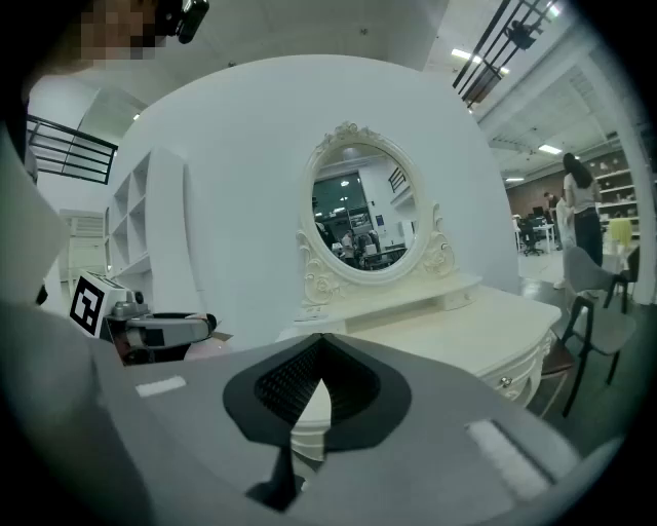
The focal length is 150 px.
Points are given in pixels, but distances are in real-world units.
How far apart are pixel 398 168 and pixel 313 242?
1.643ft

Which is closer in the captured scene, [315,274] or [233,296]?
[315,274]

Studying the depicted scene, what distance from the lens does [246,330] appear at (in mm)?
718

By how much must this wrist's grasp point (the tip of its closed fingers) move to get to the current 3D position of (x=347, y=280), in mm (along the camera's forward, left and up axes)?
(509, -82, -28)

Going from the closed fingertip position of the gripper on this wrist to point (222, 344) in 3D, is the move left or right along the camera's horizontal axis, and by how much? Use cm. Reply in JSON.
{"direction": "left", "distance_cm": 13.6}

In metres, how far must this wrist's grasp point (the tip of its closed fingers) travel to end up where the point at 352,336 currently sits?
0.47

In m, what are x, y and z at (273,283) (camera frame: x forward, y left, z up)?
(0.684, 0.252, -0.101)

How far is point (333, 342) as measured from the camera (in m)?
0.09

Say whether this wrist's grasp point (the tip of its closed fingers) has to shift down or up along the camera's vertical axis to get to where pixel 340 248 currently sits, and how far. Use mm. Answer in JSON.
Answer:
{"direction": "up", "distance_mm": 107}

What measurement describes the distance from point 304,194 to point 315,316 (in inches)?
18.90

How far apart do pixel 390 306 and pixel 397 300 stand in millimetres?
45

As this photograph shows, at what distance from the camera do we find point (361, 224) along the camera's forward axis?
25.25 inches

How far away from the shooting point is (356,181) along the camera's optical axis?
2.050ft

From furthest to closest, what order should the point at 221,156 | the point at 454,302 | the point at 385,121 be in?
the point at 221,156 > the point at 385,121 > the point at 454,302

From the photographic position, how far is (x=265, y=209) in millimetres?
665

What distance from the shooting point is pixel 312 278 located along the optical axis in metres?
0.62

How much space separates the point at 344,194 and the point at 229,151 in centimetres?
69.4

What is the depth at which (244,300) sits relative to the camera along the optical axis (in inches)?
27.83

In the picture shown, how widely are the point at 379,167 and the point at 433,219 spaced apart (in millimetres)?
322

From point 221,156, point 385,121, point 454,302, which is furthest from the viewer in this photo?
point 221,156

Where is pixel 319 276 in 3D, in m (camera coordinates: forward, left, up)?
(0.623, 0.036, -0.065)

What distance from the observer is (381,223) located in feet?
2.08

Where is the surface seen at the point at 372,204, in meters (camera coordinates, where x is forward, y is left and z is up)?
(0.632, -0.185, 0.240)

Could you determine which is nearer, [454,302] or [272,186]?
[454,302]

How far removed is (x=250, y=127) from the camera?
2.097ft

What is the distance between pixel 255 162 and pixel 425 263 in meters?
0.92

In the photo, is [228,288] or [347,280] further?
[228,288]
